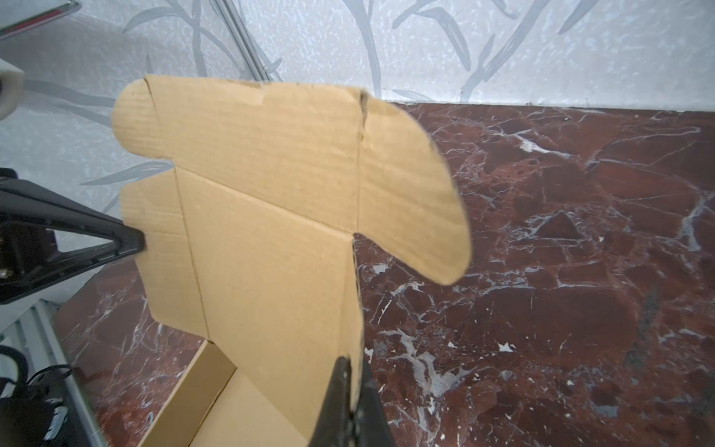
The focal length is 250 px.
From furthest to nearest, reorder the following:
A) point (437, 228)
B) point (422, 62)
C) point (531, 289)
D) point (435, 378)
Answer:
point (422, 62) > point (531, 289) > point (435, 378) > point (437, 228)

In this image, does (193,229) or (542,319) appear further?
(542,319)

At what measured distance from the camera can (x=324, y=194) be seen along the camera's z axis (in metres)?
0.090

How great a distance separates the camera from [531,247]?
301 millimetres

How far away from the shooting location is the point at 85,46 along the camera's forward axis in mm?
492

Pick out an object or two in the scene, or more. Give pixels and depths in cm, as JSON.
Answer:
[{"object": "marble table", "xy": [580, 271], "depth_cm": 27.2}]

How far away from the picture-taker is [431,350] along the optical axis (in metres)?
0.269

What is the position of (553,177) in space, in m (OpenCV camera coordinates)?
(0.283, -0.061, 0.347)

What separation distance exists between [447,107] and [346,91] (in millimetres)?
508

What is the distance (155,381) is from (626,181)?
0.659m

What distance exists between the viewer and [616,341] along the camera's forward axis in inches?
9.10

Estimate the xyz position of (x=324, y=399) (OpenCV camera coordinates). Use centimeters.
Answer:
(-0.7, 4.7, 7.3)

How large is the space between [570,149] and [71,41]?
88.3 centimetres

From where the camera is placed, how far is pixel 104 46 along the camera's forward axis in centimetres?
51.2

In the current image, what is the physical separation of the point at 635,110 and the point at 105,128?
0.965m

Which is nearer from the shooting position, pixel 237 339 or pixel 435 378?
pixel 237 339

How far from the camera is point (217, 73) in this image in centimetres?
69.3

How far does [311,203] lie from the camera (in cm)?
9.7
